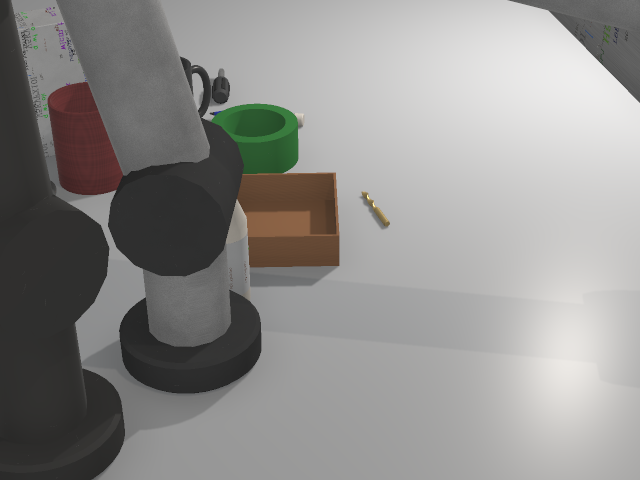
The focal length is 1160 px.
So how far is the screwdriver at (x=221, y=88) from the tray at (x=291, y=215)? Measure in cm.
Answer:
31 centimetres.
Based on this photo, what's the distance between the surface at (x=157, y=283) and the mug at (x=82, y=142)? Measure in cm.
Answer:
35 centimetres.
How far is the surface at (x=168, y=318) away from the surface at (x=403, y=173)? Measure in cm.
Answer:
45 centimetres.
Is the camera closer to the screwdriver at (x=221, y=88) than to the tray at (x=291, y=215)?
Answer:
Nope.
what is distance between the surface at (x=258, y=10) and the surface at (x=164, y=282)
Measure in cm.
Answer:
92 centimetres.
